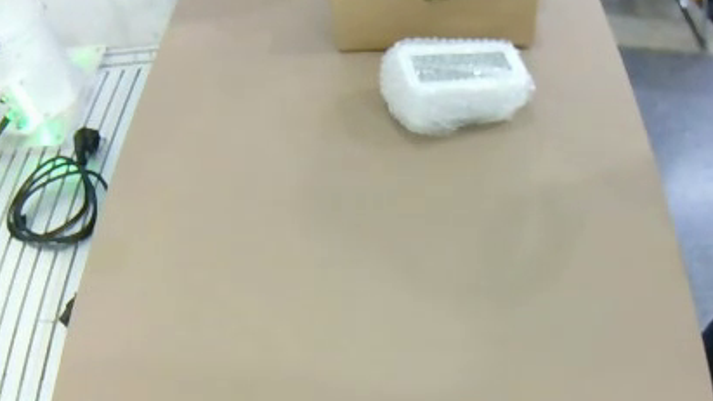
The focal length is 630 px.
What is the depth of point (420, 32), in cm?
72.3
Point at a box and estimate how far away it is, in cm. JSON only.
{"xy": [432, 14], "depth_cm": 70.1}
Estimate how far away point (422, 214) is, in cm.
61.3
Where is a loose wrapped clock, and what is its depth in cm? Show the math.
Position in the image: (453, 85)
Opposite edges: (380, 87), (533, 87)
Apparent span = 533 - 380 = 153 px
Actual span: about 16.0 cm
Distance from the camera = focal length * actual span / apparent span = 630 * 16.0 / 153 = 65.9 cm
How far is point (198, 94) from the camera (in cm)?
71.9
